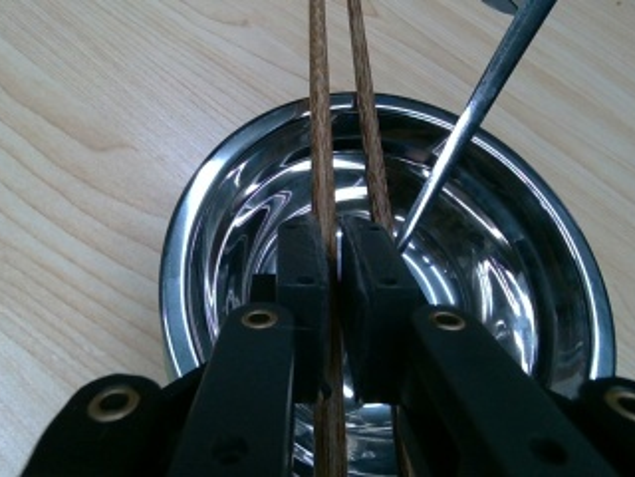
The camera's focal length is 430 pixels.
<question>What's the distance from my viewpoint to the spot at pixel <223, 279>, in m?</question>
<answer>Depth: 0.137 m.</answer>
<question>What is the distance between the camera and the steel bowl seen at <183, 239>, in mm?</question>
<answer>It's 121 mm away.</answer>
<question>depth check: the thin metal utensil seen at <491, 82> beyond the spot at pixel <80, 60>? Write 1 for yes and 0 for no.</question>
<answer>0</answer>
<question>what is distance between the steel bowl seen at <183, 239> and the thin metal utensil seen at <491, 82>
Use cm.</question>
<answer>~11.7 cm</answer>
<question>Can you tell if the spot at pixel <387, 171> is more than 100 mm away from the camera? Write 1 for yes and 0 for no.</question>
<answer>1</answer>
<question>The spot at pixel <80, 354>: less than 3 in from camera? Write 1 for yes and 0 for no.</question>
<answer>0</answer>
